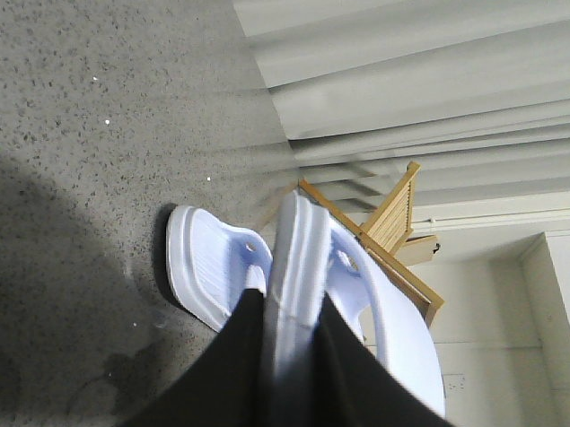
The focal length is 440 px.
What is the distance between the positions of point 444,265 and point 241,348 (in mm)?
1979

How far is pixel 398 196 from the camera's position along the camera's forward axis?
992 millimetres

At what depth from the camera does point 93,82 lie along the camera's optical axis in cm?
27.6

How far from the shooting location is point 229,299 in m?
0.40

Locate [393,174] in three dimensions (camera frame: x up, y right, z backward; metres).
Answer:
(0.102, 0.283, -1.149)

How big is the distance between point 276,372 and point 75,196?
0.667 feet

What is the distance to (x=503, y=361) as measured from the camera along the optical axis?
70.13 inches

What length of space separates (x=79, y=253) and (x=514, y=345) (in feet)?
6.27

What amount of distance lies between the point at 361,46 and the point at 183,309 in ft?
1.69

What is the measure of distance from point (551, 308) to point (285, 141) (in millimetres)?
1267

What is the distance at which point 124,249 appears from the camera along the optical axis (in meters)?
0.29

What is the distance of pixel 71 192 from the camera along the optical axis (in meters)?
0.25

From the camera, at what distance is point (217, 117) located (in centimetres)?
50.1

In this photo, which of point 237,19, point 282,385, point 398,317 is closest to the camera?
point 282,385

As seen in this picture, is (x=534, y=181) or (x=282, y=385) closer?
(x=282, y=385)

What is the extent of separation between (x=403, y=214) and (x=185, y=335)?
900 mm

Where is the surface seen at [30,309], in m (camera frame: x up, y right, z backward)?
(-0.045, -0.120, -0.213)

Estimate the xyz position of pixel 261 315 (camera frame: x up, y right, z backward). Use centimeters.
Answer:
(-2.3, -0.5, -9.9)

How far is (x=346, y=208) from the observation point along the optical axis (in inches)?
52.70

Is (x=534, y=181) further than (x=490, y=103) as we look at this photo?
Yes

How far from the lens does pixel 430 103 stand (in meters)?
0.85

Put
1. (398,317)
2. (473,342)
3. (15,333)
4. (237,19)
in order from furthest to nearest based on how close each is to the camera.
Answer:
(473,342), (237,19), (15,333), (398,317)

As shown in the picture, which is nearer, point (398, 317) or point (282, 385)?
point (282, 385)
